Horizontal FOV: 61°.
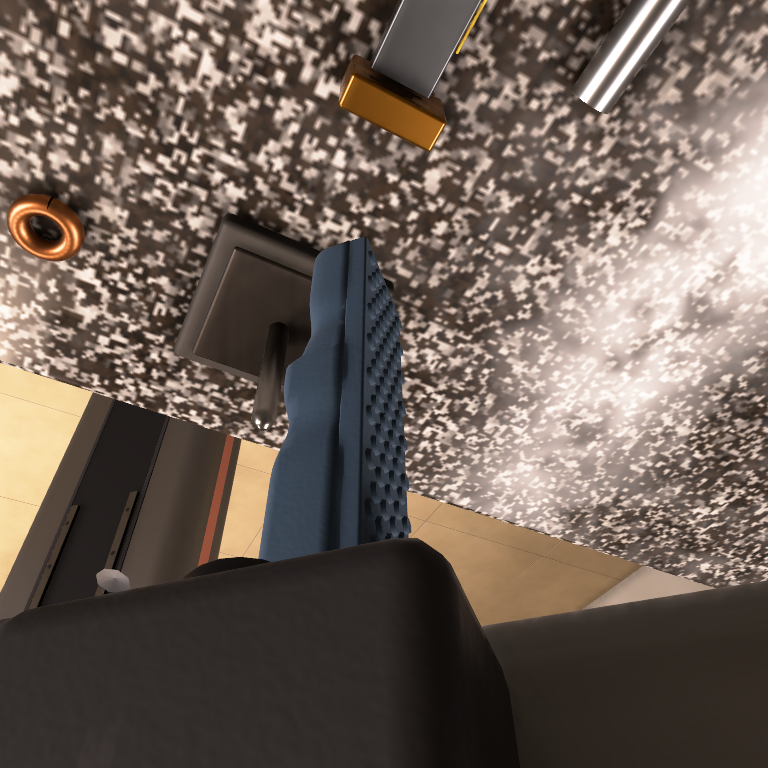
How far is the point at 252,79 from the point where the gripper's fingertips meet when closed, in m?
0.21

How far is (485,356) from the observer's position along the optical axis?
410 mm

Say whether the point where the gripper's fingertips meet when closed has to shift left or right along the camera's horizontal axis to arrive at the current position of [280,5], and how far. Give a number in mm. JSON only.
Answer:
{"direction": "left", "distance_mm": 45}

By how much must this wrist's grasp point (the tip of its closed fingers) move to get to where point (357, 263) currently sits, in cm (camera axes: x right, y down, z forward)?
(-0.6, 0.0, -1.4)

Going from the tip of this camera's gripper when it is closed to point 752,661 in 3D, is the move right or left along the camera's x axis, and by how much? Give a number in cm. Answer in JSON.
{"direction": "right", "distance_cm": 2.5}

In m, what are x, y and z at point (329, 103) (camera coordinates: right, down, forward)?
(-0.025, -0.131, 0.304)

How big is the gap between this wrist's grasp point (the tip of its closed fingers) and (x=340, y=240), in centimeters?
22.6

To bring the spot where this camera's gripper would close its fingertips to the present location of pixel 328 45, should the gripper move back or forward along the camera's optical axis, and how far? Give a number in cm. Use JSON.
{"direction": "forward", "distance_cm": 15.3}

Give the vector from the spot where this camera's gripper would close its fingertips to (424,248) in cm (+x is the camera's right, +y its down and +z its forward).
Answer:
(2.1, -5.2, 22.2)

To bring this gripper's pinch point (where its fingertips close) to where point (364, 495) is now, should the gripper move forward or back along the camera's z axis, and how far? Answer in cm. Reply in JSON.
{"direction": "back", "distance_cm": 5.2}

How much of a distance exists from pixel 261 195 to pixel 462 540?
191.8cm

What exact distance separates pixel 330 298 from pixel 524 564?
2257 mm

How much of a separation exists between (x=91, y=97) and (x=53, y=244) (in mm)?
83

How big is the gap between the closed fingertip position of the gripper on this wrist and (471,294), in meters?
0.25

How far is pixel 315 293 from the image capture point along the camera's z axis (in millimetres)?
119

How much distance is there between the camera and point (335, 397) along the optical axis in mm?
96

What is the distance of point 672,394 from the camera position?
0.43 metres

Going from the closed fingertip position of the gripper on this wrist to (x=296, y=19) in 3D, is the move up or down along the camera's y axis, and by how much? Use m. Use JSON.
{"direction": "up", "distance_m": 0.135}

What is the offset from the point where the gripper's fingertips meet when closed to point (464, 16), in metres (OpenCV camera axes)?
(0.033, -0.131, 0.137)

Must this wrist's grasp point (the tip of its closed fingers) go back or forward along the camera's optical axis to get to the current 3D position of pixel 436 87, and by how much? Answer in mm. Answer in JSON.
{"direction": "forward", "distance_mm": 165}
